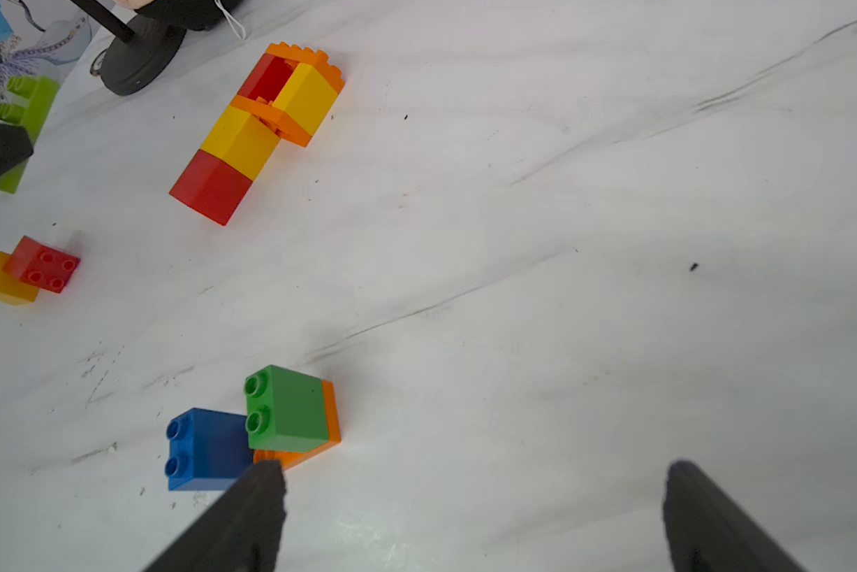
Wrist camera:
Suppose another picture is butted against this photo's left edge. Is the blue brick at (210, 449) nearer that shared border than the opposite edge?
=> yes
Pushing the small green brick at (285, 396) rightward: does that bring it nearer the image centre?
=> yes
